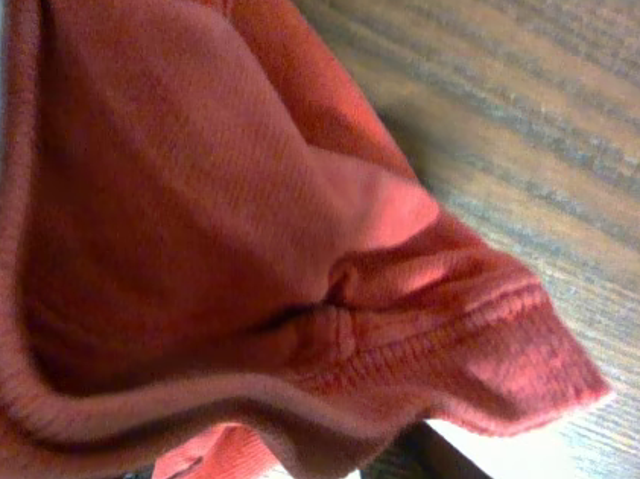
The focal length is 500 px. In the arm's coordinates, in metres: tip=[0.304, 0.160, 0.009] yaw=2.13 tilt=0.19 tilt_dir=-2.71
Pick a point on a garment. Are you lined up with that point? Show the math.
Garment: at (234, 306)
Spot straight below the gripper: (254, 412)
Offset right in the picture ≈ -0.004 m
Offset up in the picture ≈ 0.019 m
Picture right, in the arm's axes = (cos(yaw), sin(yaw)) = (cos(2.13), sin(2.13)) = (-0.531, 0.848)
Picture up, in the arm's axes = (-sin(yaw), cos(yaw)) = (-0.848, -0.531)
Move = offset right * picture right + offset up * picture up = -0.004 * (-0.531, 0.848) + 0.019 * (-0.848, -0.531) = (-0.014, -0.013) m
Target = tip + move = (0.304, 0.160) + (-0.014, -0.013) = (0.290, 0.147) m
Distance to move = sqrt((-0.014)^2 + (-0.013)^2) = 0.019 m
Lined up (within 0.02 m)? 0.019 < 0.02, so yes
